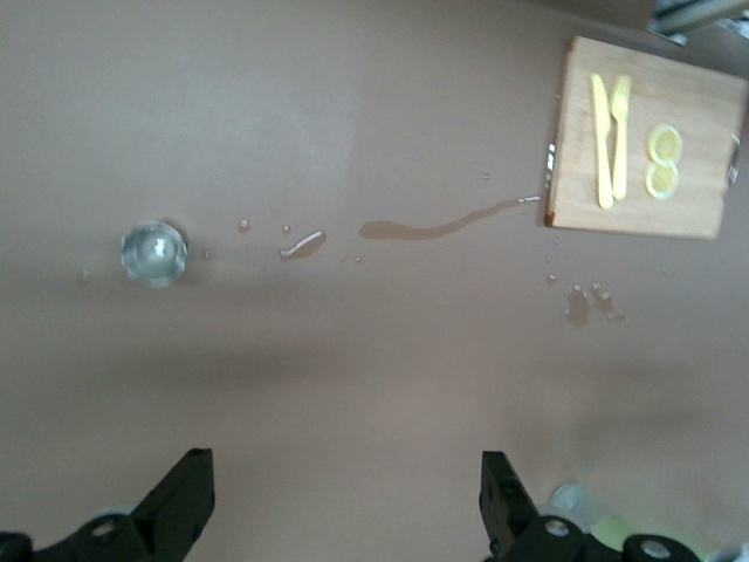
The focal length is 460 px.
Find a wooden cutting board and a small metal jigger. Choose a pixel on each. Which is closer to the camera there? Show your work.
Wooden cutting board: at (579, 175), depth: about 59.4 cm
Small metal jigger: at (153, 252), depth: about 45.5 cm
Comparison: 45.5 < 59.4
Closer to the camera: small metal jigger
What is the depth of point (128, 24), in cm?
41.5
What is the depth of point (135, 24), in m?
0.417
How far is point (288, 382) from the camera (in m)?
0.535
